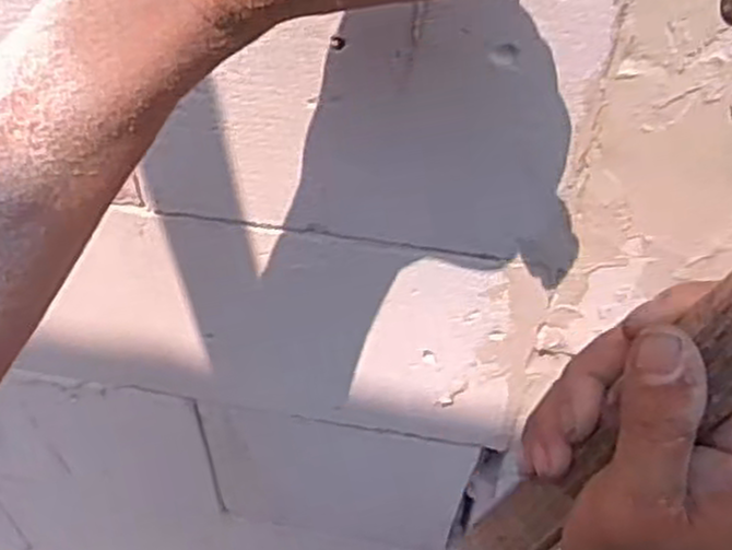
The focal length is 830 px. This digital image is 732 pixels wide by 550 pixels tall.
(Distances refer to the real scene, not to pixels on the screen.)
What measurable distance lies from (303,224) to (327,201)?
0.99 inches

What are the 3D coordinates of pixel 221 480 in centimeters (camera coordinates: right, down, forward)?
(-13.4, 19.1, 73.8)

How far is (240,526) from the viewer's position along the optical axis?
79.3 centimetres

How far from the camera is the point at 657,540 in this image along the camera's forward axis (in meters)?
0.253

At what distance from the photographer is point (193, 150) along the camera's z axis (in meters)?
0.477

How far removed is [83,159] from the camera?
11.37 inches

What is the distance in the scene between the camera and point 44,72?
280 mm

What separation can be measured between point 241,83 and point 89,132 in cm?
16.2

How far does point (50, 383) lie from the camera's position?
2.197 ft

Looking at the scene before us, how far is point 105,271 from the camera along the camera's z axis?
0.555m

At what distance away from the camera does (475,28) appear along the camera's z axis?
0.394 meters

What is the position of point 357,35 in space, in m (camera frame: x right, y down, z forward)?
(-0.004, -0.107, 0.404)

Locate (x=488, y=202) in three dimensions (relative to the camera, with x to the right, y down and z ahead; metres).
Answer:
(0.065, -0.035, 0.456)

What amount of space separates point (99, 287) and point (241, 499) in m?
0.292

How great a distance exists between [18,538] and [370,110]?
0.769 m

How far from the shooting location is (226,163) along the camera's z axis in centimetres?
48.3

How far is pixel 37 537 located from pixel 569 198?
0.766 metres
